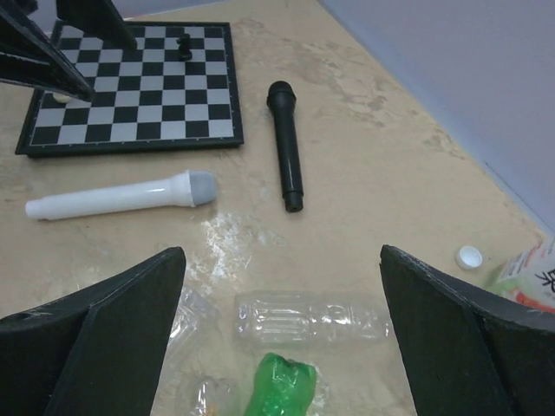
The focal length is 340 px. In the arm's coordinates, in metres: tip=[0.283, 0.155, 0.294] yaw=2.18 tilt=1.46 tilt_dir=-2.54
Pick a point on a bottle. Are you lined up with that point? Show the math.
Bottle: at (272, 318)
Going straight down, the gripper lands at: (255, 364)
Error right in the picture: about 0.017 m
Error up in the picture: about 0.049 m
Picture right, in the arm's axes = (cos(yaw), sin(yaw)) = (cos(2.18), sin(2.18)) = (-0.572, 0.820)
Picture up, in the arm's axes = (-sin(yaw), cos(yaw)) = (-0.820, -0.572)
Move = error right * picture right + error up * picture up = 0.017 * (-0.572, 0.820) + 0.049 * (-0.820, -0.572) = (-0.050, -0.014) m
New position = tip + move = (0.283, 0.155) + (-0.050, -0.014) = (0.233, 0.141) m
Length of the move = sqrt((-0.050)^2 + (-0.014)^2) = 0.052 m
Lined up (within 0.02 m)? 0.052 >= 0.02, so no
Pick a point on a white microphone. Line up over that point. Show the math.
White microphone: at (192, 188)
Going straight down, the gripper lands at: (255, 364)
Error right in the picture: about -0.093 m
Error up in the picture: about 0.198 m
Picture right, in the arm's axes = (cos(yaw), sin(yaw)) = (cos(2.18), sin(2.18)) = (-0.572, 0.820)
Picture up, in the arm's axes = (-sin(yaw), cos(yaw)) = (-0.820, -0.572)
Move = error right * picture right + error up * picture up = -0.093 * (-0.572, 0.820) + 0.198 * (-0.820, -0.572) = (-0.109, -0.190) m
New position = tip + move = (0.283, 0.155) + (-0.109, -0.190) = (0.174, -0.035) m
Length of the move = sqrt((-0.109)^2 + (-0.190)^2) = 0.219 m
Already lined up (within 0.02 m)? 0.219 >= 0.02, so no
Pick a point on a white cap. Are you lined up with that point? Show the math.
White cap: at (469, 256)
Going straight down, the gripper lands at: (255, 364)
Error right in the picture: about 0.284 m
Error up in the picture: about 0.140 m
Picture right, in the arm's axes = (cos(yaw), sin(yaw)) = (cos(2.18), sin(2.18)) = (-0.572, 0.820)
Picture up, in the arm's axes = (-sin(yaw), cos(yaw)) = (-0.820, -0.572)
Move = error right * picture right + error up * picture up = 0.284 * (-0.572, 0.820) + 0.140 * (-0.820, -0.572) = (-0.277, 0.153) m
New position = tip + move = (0.283, 0.155) + (-0.277, 0.153) = (0.006, 0.308) m
Length of the move = sqrt((-0.277)^2 + 0.153^2) = 0.316 m
Lined up (within 0.02 m)? 0.316 >= 0.02, so no
